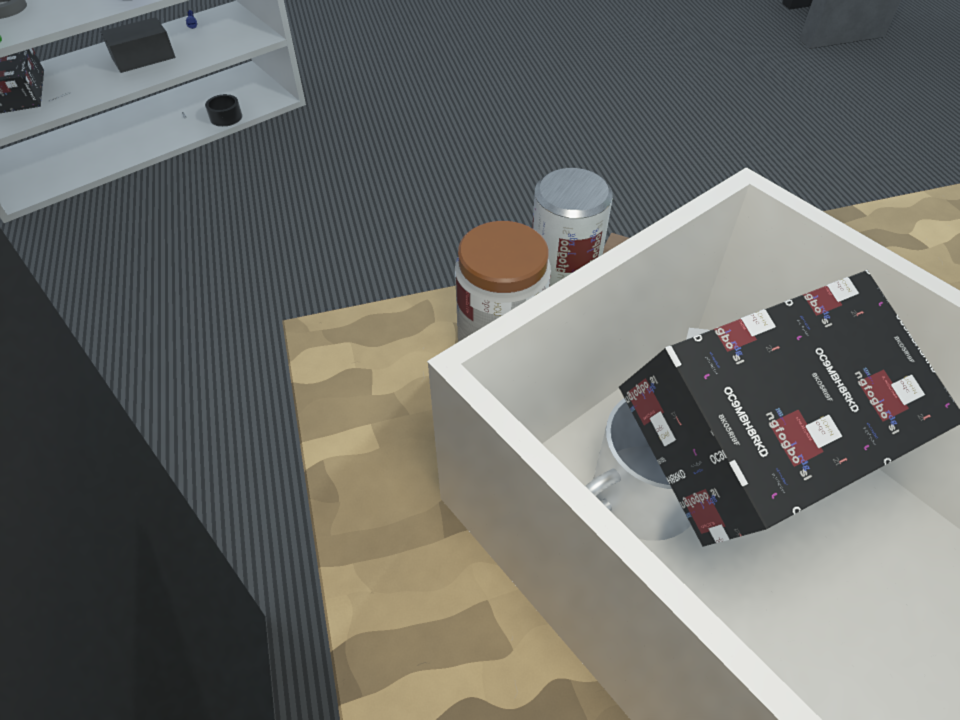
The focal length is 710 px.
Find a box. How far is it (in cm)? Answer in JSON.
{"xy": [787, 406], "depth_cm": 39.1}
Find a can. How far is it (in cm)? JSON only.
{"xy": [572, 218], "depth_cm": 58.2}
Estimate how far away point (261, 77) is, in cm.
223.5
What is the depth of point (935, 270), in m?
0.710
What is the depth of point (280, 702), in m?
1.100
